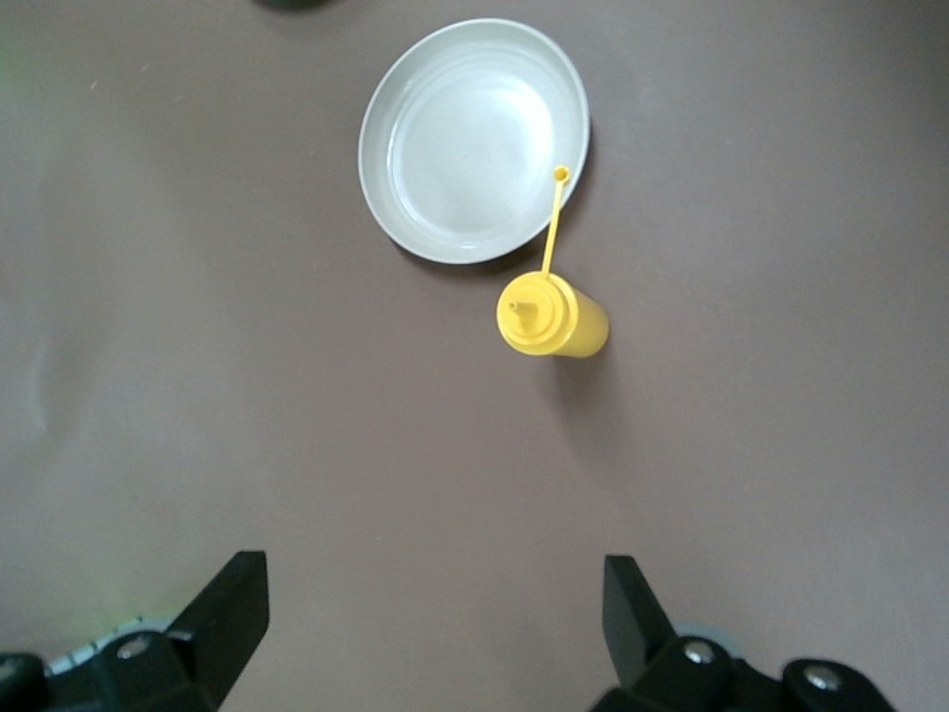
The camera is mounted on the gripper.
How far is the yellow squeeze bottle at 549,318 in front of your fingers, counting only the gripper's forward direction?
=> 160 mm
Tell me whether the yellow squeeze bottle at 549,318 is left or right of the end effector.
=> right
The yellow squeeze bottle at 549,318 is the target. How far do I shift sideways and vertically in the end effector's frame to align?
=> 51 mm to the right, 64 mm up
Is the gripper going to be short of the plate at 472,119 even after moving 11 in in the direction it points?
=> yes
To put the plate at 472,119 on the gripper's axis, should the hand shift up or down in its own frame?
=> up
